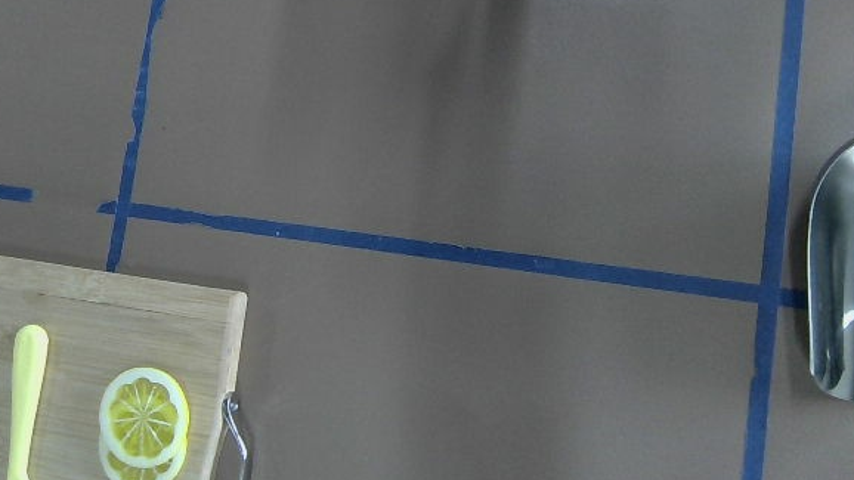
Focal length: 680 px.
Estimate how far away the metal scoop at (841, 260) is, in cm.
35.4
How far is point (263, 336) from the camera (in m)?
0.43
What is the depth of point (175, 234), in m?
0.45
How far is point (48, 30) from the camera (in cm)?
48.9
